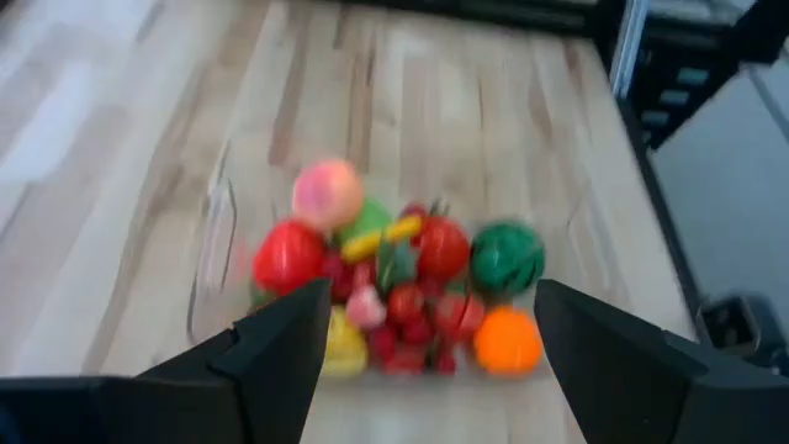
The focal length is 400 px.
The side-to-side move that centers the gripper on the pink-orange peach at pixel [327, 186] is 6 cm left.
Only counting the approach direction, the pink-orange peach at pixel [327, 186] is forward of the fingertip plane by 18 cm.
